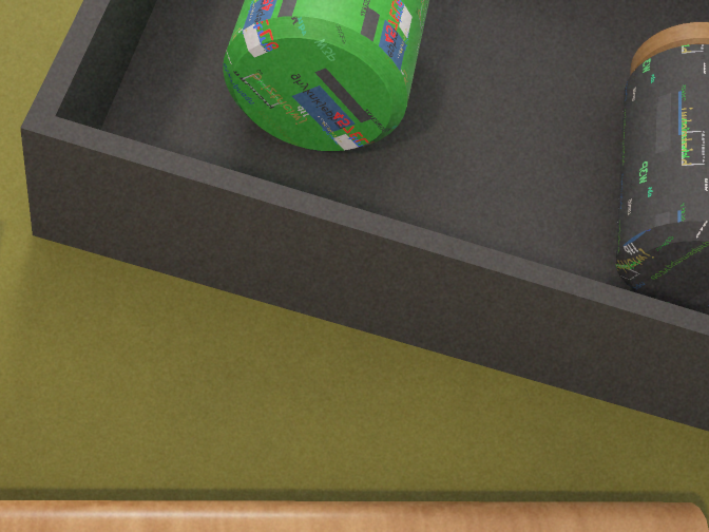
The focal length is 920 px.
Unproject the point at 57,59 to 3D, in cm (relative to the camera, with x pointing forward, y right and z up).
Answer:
(34.0, -11.0, 7.6)

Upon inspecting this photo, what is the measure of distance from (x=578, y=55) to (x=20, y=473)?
360mm

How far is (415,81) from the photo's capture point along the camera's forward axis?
0.475 m

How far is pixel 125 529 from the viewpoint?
0.314 m

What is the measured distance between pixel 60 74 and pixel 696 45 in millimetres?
294

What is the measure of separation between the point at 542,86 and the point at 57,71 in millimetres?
264

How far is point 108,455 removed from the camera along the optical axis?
1.147ft

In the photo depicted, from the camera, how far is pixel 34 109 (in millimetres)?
327

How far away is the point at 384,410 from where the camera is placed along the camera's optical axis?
0.386 meters

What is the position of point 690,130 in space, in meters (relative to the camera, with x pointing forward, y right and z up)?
(0.417, 0.152, 0.061)

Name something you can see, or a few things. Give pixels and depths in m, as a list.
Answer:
- jar (695, 169): 0.404 m

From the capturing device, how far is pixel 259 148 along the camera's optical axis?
0.431 m

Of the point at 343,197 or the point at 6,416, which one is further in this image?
the point at 343,197

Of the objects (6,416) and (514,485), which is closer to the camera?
(6,416)

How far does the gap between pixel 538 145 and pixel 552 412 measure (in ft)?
0.473

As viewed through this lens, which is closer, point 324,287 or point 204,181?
point 204,181

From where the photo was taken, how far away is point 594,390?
40.7 centimetres

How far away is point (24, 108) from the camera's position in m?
0.414
